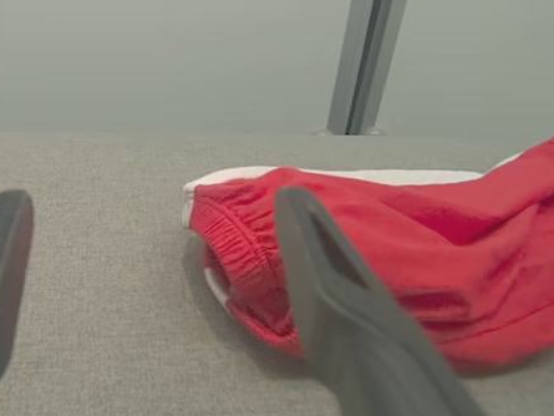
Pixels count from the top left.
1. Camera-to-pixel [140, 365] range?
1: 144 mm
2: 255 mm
2
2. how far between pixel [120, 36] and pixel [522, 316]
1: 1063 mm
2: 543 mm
2
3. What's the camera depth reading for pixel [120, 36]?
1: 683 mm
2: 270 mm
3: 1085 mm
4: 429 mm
1
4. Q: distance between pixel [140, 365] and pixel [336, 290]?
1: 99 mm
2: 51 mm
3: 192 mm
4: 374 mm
3
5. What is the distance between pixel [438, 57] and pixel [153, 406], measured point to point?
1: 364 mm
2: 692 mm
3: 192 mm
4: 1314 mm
2
